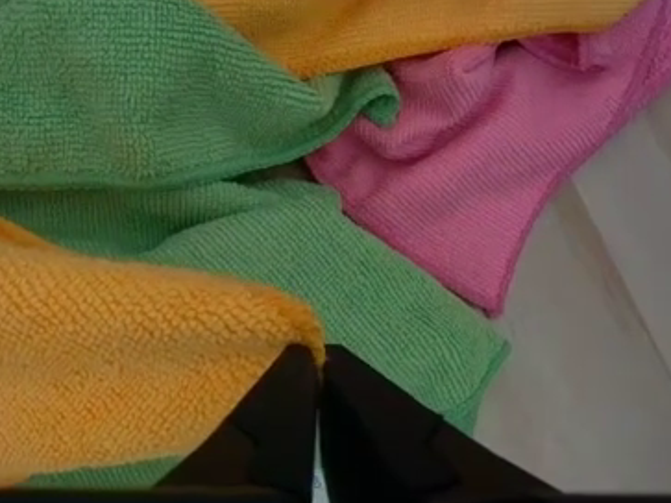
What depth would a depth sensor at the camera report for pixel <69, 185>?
6.9 inches
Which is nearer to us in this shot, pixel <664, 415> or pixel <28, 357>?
Pixel <28, 357>
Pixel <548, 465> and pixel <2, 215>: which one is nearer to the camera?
Pixel <2, 215>
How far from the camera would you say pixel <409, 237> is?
9.1 inches
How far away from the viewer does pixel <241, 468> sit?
2.4 inches
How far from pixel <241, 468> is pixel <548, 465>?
8.2 inches
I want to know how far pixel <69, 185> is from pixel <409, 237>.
4.9 inches
